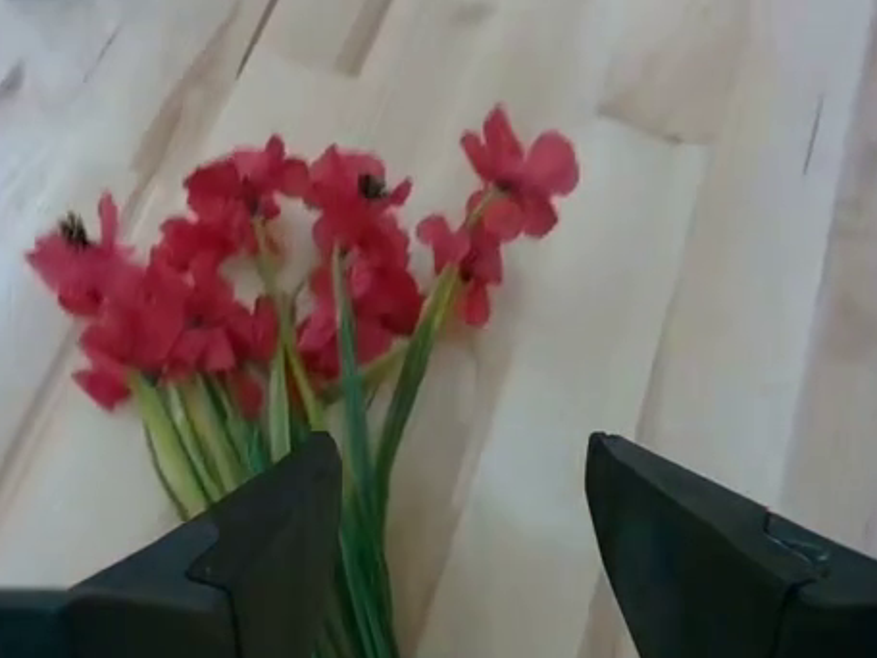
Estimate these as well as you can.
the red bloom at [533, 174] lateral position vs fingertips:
right: 2.3 centimeters
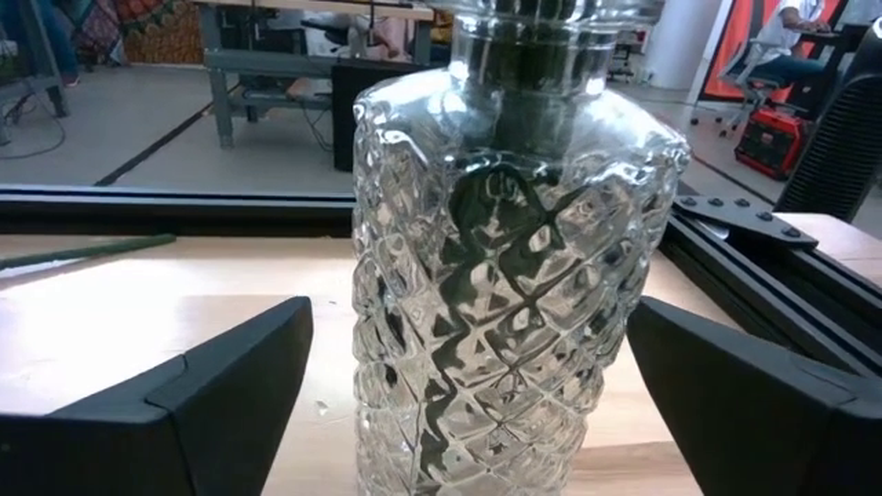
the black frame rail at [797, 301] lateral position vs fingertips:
right: 15.8 centimeters
